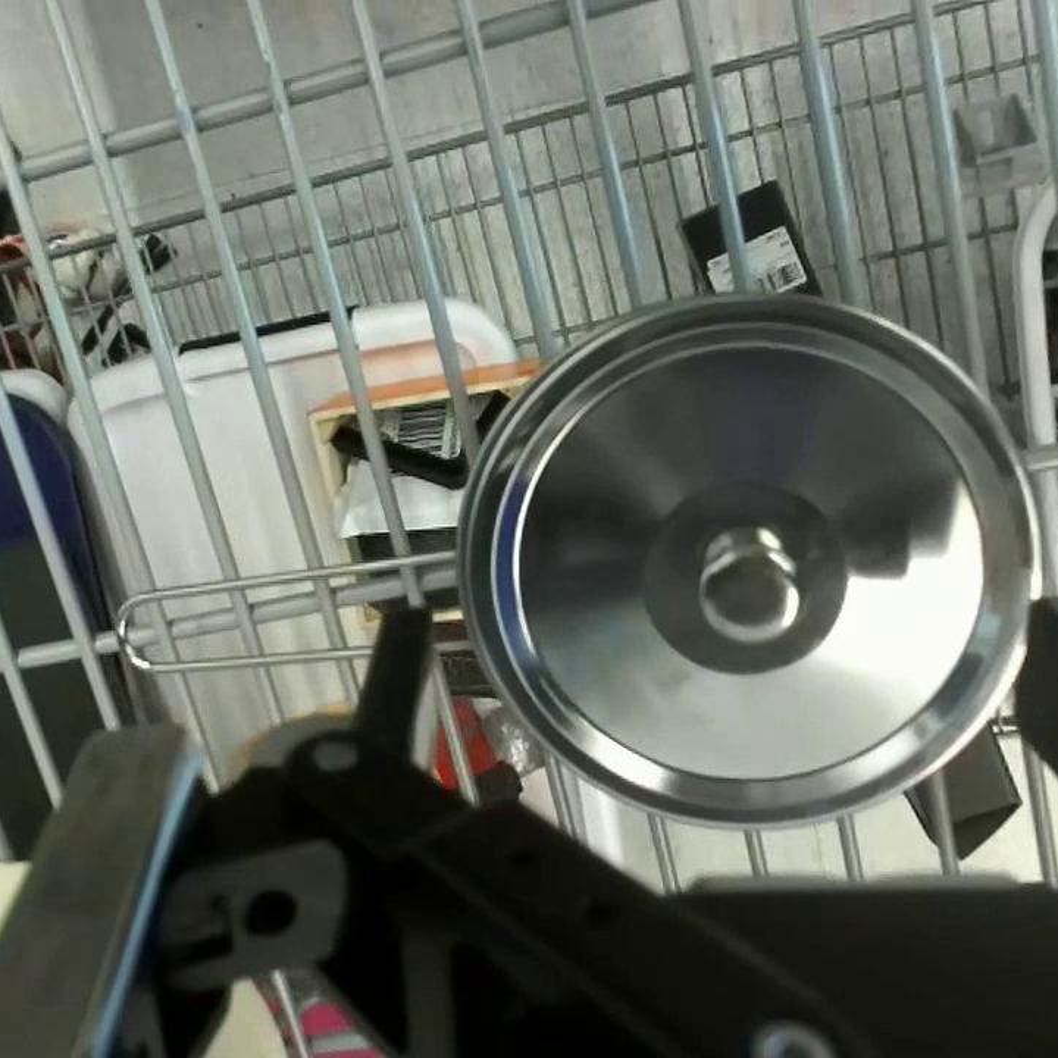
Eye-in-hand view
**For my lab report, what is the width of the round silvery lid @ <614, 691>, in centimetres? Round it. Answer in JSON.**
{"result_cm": 11}

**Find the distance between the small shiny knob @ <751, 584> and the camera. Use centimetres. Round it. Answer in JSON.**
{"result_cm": 21}

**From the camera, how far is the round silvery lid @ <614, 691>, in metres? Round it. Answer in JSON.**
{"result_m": 0.22}

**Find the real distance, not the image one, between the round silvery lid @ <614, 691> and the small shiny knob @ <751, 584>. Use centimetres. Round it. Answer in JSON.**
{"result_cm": 4}

